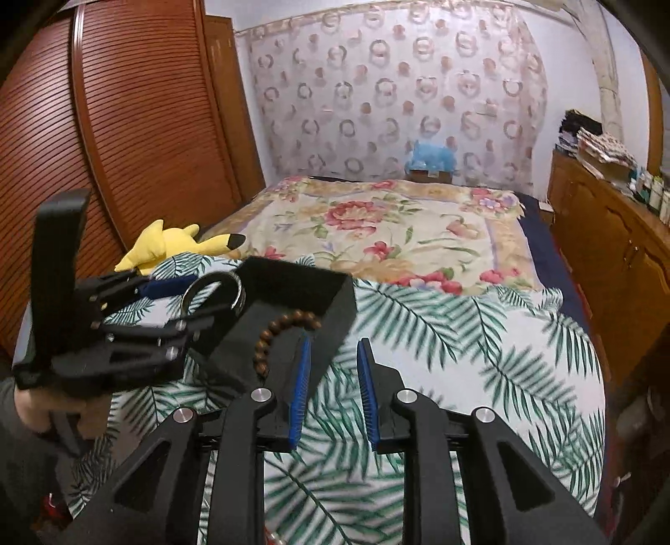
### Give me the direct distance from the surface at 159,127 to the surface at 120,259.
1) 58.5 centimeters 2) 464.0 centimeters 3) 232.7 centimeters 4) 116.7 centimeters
1) 58.5 centimeters

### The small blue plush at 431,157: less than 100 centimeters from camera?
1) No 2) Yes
1) No

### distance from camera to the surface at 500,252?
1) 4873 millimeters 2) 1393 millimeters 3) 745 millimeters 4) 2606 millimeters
3) 745 millimeters

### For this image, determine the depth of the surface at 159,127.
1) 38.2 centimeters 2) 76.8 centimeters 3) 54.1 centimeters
2) 76.8 centimeters

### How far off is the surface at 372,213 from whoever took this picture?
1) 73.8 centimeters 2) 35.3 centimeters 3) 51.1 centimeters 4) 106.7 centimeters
4) 106.7 centimeters

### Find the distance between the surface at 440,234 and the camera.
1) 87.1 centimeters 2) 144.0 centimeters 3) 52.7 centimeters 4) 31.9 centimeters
1) 87.1 centimeters

